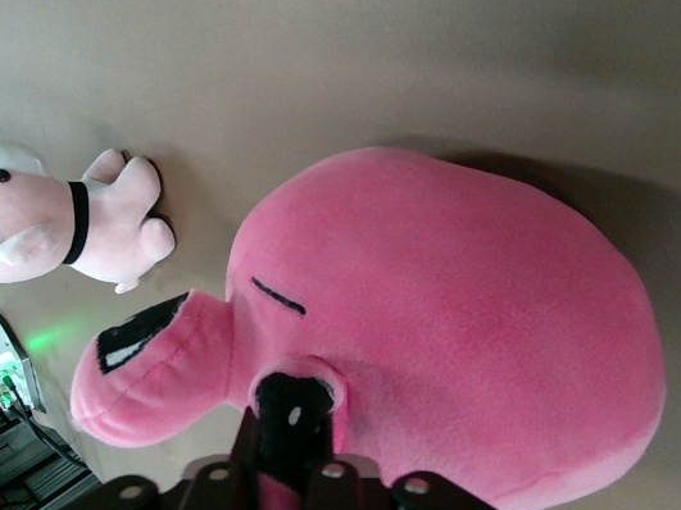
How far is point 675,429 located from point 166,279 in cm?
42.9

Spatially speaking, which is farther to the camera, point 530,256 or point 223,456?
point 530,256

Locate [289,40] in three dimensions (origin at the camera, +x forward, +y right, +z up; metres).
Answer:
(0.297, -0.031, 0.130)

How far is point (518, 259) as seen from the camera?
17.2 centimetres

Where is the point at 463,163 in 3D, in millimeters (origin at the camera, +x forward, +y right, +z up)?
(257, 63, 47)

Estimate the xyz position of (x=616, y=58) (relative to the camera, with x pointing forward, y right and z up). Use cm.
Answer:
(20.1, 11.0, 7.9)

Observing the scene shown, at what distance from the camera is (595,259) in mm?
179

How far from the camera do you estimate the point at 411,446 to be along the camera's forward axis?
0.16 m

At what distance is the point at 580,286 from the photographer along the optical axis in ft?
0.56

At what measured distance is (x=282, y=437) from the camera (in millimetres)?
130

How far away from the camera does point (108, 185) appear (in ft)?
1.47

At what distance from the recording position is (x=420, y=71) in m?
0.25

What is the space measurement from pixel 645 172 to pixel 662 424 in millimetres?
124

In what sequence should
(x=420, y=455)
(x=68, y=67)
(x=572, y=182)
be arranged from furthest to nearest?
(x=68, y=67) > (x=572, y=182) > (x=420, y=455)

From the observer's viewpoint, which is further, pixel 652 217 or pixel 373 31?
pixel 373 31

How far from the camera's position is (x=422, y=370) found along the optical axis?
0.522ft

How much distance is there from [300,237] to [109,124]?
0.37 metres

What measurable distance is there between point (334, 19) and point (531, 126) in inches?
4.86

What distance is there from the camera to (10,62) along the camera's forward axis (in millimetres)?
550

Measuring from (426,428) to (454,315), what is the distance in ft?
0.12

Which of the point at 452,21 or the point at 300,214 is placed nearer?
the point at 300,214

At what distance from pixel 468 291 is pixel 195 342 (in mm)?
95

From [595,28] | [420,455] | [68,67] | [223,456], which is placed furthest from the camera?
[68,67]
